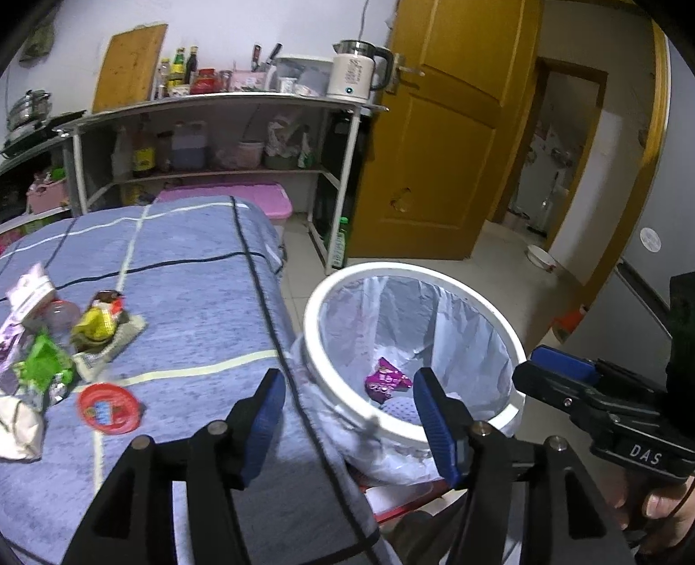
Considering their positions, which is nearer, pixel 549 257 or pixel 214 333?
pixel 214 333

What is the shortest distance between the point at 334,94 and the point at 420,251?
3.027 ft

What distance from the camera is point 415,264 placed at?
143.7 cm

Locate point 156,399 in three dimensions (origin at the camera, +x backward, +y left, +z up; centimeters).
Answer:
(-15.0, 13.7, -8.1)

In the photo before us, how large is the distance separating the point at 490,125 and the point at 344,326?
1.327 m

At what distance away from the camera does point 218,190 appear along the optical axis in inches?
39.02

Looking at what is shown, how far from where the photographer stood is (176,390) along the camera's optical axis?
160 millimetres

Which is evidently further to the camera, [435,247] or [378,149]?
[435,247]

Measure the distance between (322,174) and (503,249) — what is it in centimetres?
158.0

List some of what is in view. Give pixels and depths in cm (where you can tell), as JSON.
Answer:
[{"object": "white trash bin", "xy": [442, 272]}, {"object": "purple wrapper", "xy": [386, 384], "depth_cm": 36.2}, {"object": "blue checked tablecloth", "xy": [181, 272], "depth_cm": 26.5}, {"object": "red lid", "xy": [108, 407]}]

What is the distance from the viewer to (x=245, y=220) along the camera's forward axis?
39.2 cm

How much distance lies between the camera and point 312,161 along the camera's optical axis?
1173 millimetres

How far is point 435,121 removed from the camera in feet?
3.342

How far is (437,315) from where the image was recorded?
0.362m

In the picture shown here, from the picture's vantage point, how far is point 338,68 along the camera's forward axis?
70.9cm

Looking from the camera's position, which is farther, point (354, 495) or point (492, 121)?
point (492, 121)

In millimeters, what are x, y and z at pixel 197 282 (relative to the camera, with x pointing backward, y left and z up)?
(-258, 156, 3)

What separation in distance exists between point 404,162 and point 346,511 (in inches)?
47.92
